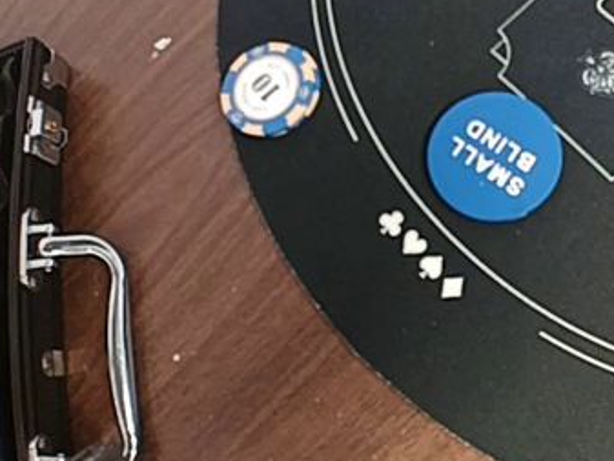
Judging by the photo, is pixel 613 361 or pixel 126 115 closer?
pixel 613 361

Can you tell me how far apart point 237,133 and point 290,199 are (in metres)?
0.038

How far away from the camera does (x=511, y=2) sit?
0.221 meters

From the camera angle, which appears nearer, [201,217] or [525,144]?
[525,144]

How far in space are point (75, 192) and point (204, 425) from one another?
12.3cm

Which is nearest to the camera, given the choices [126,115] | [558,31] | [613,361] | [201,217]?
[613,361]

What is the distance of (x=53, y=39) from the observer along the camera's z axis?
0.302m

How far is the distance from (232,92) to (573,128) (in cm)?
13.4

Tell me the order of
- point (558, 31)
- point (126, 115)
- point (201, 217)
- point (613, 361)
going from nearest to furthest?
1. point (613, 361)
2. point (558, 31)
3. point (201, 217)
4. point (126, 115)

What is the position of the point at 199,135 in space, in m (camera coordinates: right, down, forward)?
(-0.046, -0.040, 0.258)

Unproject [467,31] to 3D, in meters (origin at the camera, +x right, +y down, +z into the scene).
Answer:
(0.062, -0.077, 0.225)

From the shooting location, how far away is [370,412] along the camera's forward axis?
0.214 metres

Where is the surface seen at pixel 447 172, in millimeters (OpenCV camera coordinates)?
(50, -21, 216)

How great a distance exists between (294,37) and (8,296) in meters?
0.162

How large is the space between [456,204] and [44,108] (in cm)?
18.5

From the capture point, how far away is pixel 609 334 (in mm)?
189

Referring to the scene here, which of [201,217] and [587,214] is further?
[201,217]

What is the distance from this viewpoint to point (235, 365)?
0.234 metres

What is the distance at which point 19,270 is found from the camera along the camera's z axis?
239mm

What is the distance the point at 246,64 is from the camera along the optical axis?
244 mm

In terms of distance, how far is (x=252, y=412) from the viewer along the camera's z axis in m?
0.228

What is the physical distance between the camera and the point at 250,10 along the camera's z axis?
0.851 ft

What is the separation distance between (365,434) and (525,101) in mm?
134
